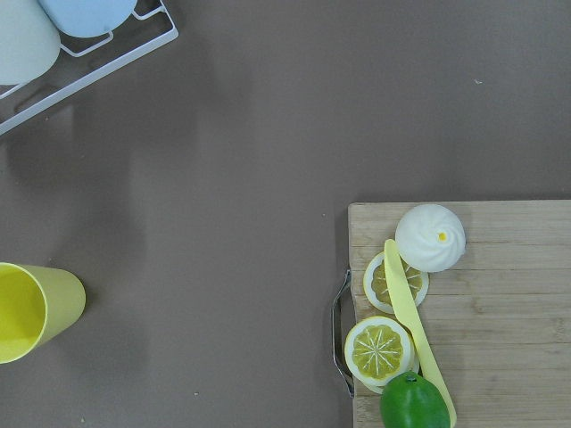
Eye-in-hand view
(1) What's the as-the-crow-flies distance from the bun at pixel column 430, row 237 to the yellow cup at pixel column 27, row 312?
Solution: Somewhere around 0.368 m.
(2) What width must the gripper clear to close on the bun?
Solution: Looks like 0.056 m.
